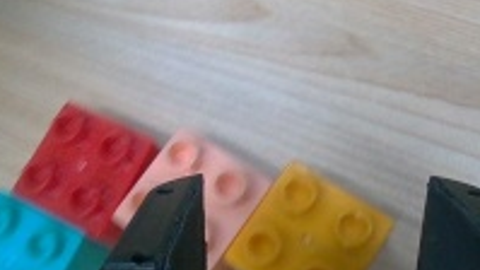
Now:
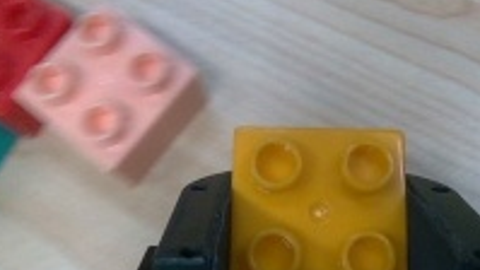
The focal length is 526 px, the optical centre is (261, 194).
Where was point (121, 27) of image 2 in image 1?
[201, 147]
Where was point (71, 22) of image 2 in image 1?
[159, 148]
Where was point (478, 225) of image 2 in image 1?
on the gripper
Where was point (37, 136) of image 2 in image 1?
hidden
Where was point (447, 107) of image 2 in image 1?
out of view
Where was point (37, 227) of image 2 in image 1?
out of view
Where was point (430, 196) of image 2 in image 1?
on the gripper
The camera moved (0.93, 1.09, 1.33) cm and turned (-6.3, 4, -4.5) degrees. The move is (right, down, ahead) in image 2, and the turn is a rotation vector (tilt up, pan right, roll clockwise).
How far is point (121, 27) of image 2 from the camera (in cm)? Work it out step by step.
Match in image 1: (201, 147)
Lens distortion: small
With the camera's turn undone = (201, 147) rotated by (6.3, -4, 4.5) degrees = (168, 81)
Parallax in y = 81 - 27 = 54 px
Pixels from centre = 81 - 194 = -113 px
Depth = (focal length * move down - pixels from centre * move ahead) / parallax = (526 * 1.09 - (-113) * 1.33) / 54 = (573.34 - (-150.29)) / 54 = 723.63 / 54 = 13.4 cm
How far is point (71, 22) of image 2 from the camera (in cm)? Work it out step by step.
Match in image 1: (159, 148)
Lens distortion: small
With the camera's turn undone = (159, 148) rotated by (6.3, -4, 4.5) degrees = (125, 78)
Parallax in y = 78 - 22 = 56 px
Pixels from centre = 78 - 194 = -116 px
Depth = (focal length * move down - pixels from centre * move ahead) / parallax = (526 * 1.09 - (-116) * 1.33) / 56 = (573.34 - (-154.28)) / 56 = 727.62 / 56 = 13.0 cm
